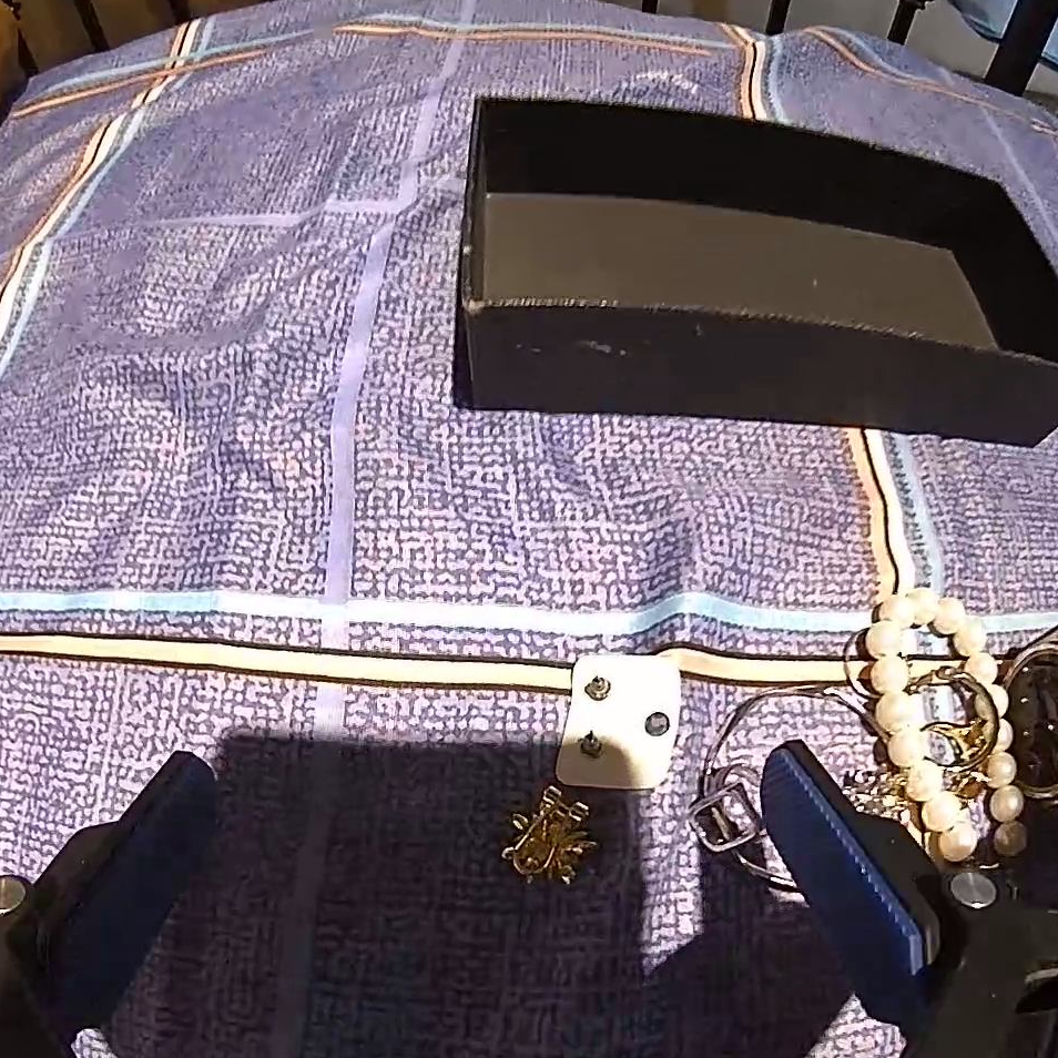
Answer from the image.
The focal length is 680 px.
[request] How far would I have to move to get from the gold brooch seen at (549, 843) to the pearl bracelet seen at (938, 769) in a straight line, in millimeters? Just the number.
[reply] 94
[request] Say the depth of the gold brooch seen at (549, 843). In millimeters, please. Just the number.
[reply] 129
